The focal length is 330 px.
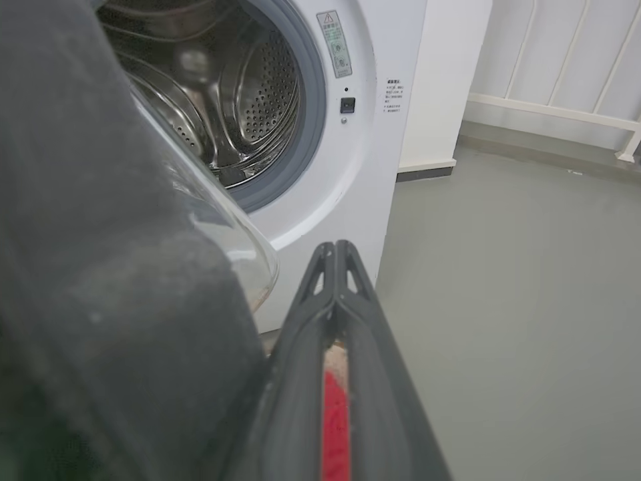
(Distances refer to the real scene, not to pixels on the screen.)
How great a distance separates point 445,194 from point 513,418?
84.2 centimetres

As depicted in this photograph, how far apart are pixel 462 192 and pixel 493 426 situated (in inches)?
35.65

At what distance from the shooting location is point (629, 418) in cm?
58.4

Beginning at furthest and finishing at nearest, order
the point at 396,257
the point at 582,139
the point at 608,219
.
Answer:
the point at 582,139 > the point at 608,219 > the point at 396,257

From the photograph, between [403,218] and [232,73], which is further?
[403,218]

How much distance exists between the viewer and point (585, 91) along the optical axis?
4.977ft

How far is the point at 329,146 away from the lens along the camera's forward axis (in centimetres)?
50.9

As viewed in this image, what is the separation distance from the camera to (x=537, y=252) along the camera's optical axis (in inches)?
38.64

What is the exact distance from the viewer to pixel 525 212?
1166 millimetres

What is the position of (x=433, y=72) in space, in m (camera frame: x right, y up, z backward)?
(0.384, 0.577, -1.080)

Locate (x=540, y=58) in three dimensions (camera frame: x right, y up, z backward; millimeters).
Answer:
(1108, 921, -1530)

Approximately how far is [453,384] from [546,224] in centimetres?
78.4

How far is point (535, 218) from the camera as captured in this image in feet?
3.71

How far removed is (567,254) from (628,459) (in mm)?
607

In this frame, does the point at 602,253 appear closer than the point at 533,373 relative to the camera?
No

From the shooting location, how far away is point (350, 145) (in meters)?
0.52

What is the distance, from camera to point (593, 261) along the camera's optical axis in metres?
0.95
